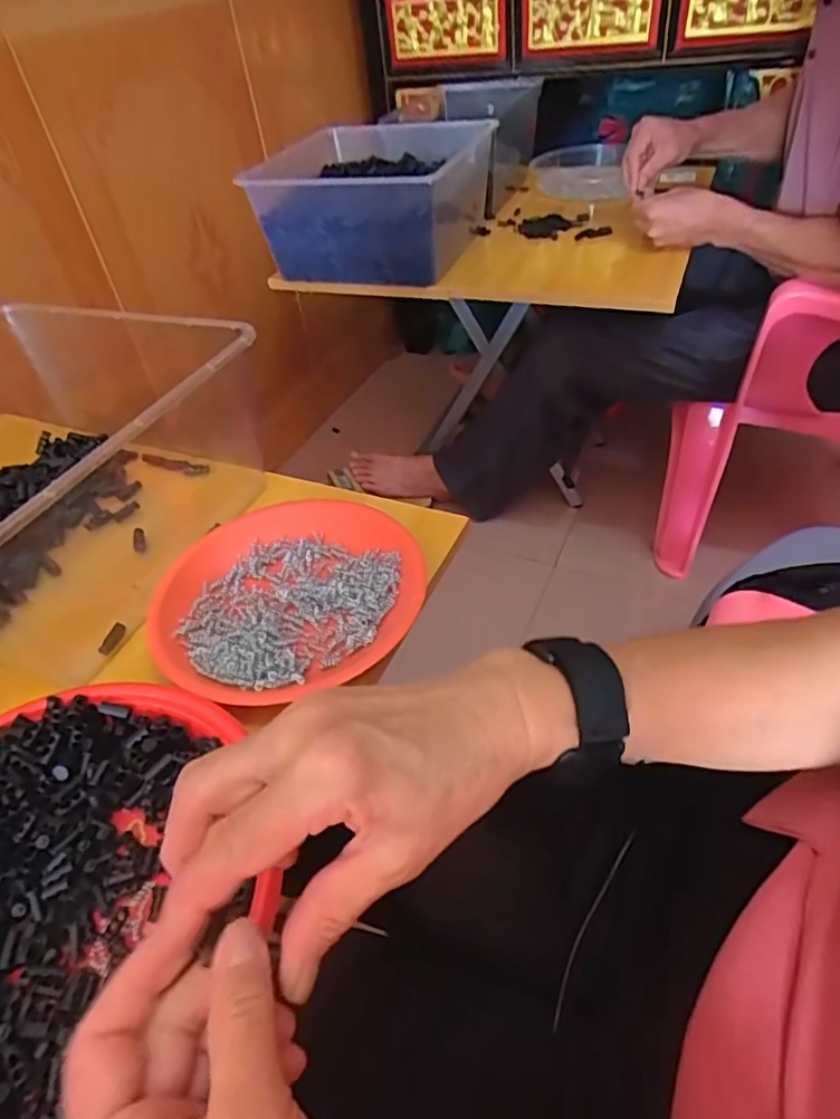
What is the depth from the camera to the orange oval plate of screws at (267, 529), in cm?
46.8
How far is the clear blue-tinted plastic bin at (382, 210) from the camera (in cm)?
95.4
